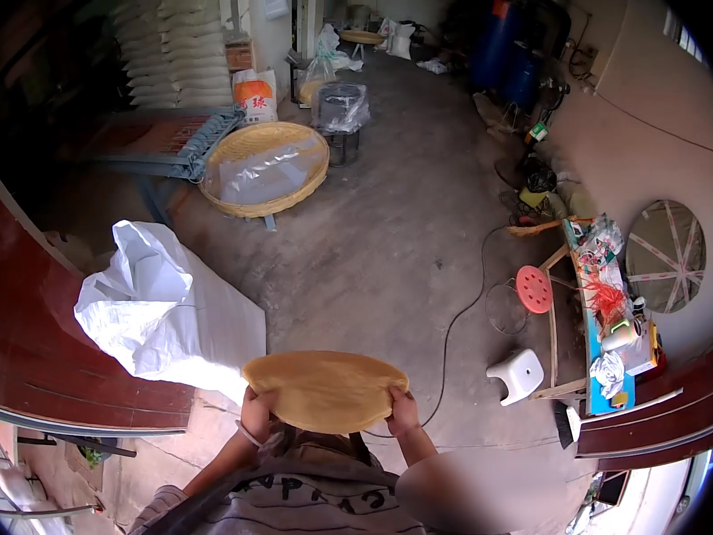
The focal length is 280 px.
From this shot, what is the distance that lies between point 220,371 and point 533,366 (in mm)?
1818

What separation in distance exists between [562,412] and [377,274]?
159.9 centimetres

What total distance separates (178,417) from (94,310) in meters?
0.917

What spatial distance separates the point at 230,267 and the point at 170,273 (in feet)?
3.109

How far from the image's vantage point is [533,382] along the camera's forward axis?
48.31 inches

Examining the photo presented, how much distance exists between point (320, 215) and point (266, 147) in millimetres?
586

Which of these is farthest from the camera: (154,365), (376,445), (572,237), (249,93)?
(249,93)

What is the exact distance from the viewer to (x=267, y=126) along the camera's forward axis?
1628mm

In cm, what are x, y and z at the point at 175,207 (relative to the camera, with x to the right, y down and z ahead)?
(-129.4, -43.9, 163.6)

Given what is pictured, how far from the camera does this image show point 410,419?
440 millimetres

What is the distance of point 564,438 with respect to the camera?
4.067 ft

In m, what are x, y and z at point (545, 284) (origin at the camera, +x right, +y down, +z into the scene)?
(1.176, 0.100, 1.408)

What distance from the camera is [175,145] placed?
1222 mm

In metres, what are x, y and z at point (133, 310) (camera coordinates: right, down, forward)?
(-0.485, 0.095, 0.451)

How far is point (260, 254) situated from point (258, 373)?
1.237 meters

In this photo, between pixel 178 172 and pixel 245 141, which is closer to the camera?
pixel 178 172

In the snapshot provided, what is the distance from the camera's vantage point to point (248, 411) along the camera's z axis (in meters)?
0.389

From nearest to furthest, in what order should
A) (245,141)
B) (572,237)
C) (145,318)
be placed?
(145,318)
(572,237)
(245,141)

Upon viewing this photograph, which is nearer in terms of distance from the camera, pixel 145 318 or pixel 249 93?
pixel 145 318

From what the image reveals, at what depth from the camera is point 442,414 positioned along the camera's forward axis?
1.297m

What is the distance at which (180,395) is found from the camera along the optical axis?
1011 millimetres

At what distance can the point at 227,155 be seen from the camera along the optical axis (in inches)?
60.92

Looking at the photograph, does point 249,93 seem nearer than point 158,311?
No
